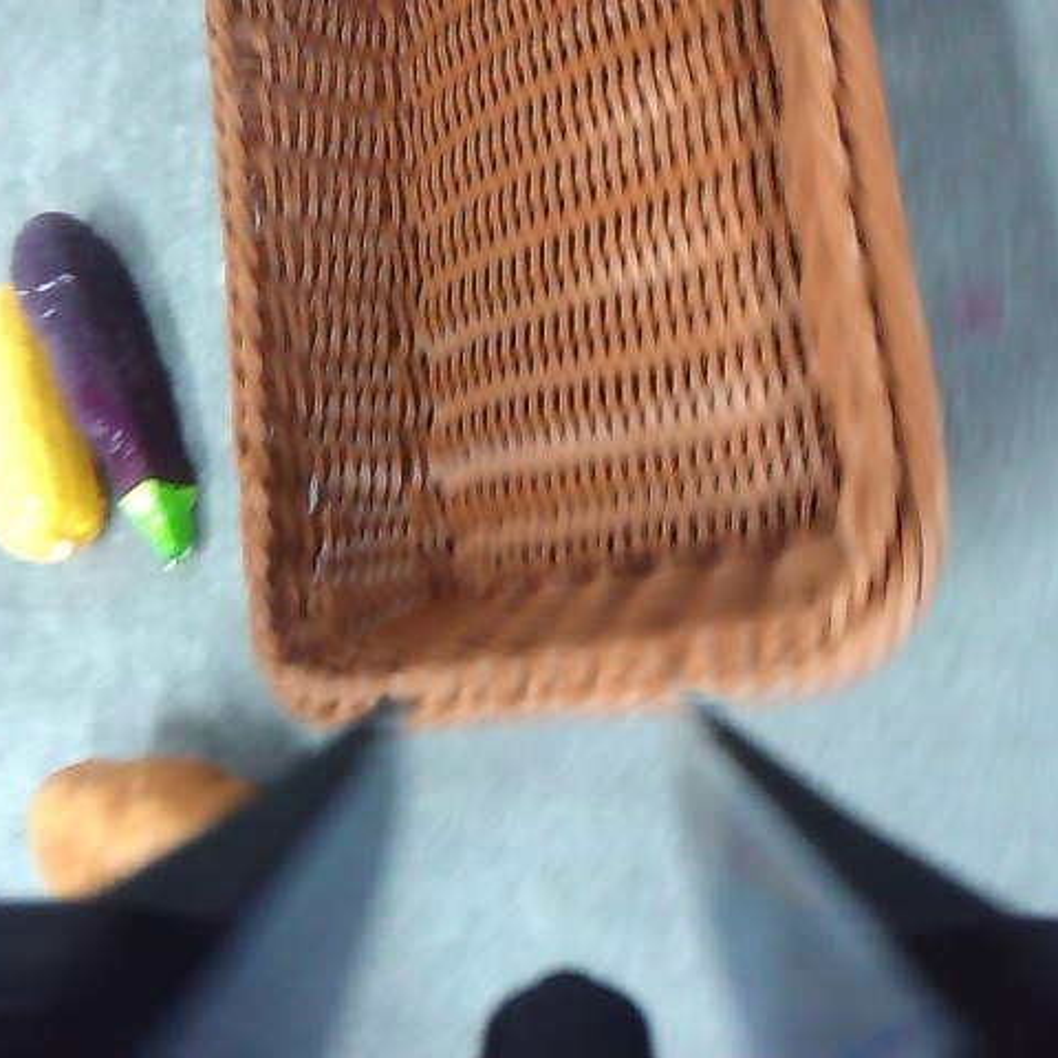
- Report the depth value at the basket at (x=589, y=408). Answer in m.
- 0.284 m.
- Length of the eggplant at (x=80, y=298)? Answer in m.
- 0.150 m.
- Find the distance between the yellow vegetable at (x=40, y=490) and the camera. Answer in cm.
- 40.5 cm.
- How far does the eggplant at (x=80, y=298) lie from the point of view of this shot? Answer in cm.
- 39.5 cm.
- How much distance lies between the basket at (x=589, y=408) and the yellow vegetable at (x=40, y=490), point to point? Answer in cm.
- 25.0 cm.
